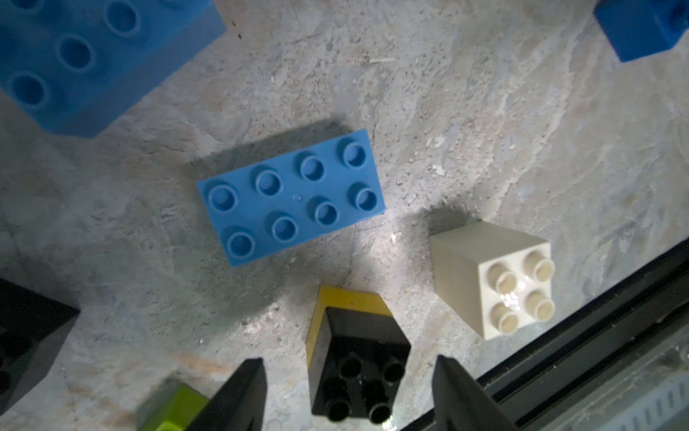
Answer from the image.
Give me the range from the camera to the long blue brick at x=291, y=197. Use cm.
~10.0 centimeters
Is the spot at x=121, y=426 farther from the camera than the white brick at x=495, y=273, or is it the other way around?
The spot at x=121, y=426
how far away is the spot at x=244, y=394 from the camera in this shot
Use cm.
~7.7 centimeters
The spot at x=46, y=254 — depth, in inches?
~4.1 inches
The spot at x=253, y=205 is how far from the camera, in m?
~0.097 meters
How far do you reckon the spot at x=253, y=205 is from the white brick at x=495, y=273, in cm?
~9.3 centimeters
